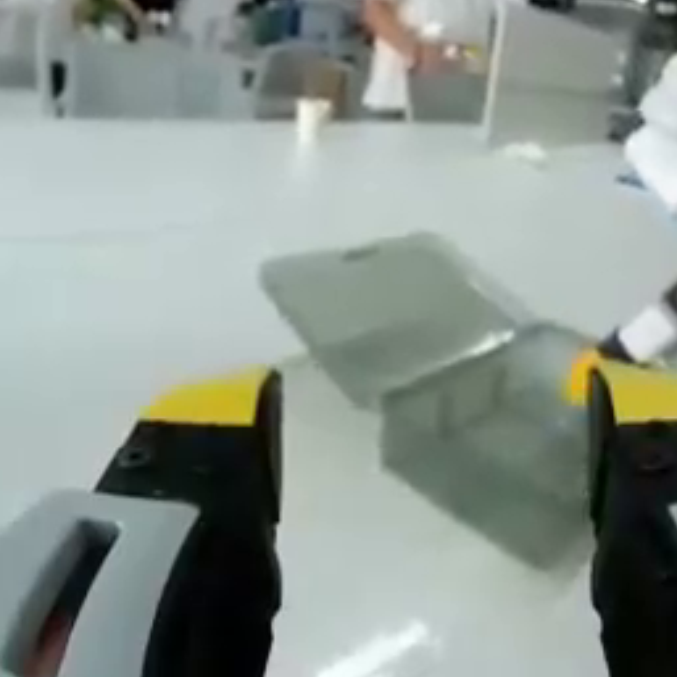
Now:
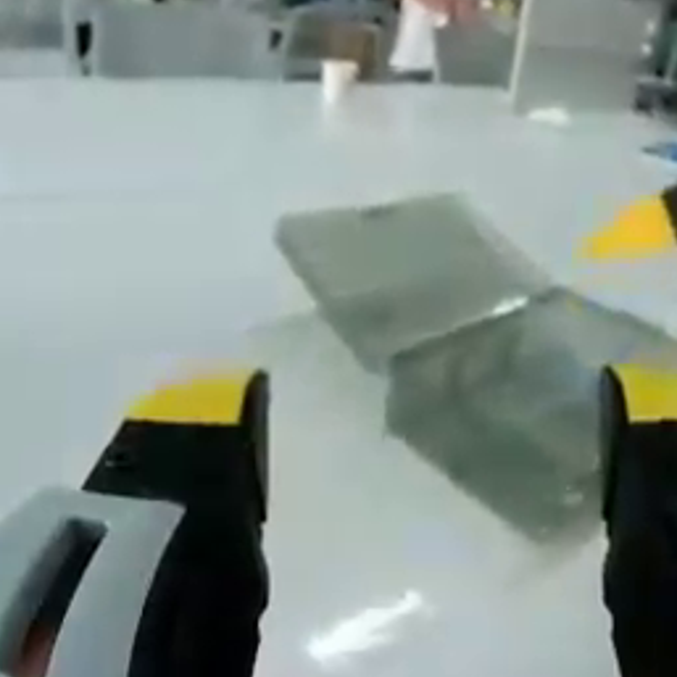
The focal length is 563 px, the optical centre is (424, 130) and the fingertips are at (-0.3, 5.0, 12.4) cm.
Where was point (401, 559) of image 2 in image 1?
[403, 589]
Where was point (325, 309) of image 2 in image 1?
[313, 351]
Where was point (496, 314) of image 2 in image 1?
[484, 350]
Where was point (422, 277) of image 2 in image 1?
[408, 318]
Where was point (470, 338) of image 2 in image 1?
[459, 375]
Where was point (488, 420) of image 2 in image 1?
[481, 454]
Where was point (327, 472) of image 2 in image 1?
[325, 509]
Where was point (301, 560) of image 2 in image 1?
[304, 594]
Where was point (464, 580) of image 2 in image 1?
[466, 611]
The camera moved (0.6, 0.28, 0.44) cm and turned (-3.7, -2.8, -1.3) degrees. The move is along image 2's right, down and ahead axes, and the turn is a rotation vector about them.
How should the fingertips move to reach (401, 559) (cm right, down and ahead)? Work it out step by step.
Match in image 1: (403, 589)
Lens distortion: too large to triangulate
Depth ≈ 18.6 cm
Right of the camera ≈ -1.0 cm
Down from the camera ≈ 18.1 cm
Offset = (right, down, depth) - fingertips = (-1.0, 18.1, 18.6) - (-0.3, 5.0, 12.4) = (-0.7, 13.1, 6.2) cm
Between the fingers? no
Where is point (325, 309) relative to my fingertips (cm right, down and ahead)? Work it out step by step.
Match in image 1: (313, 351)
Lens distortion: too large to triangulate
Depth ≈ 29.4 cm
Right of the camera ≈ -5.4 cm
Down from the camera ≈ 9.8 cm
Offset = (right, down, depth) - fingertips = (-5.4, 9.8, 29.4) - (-0.3, 5.0, 12.4) = (-5.1, 4.8, 17.0) cm
Between the fingers? no
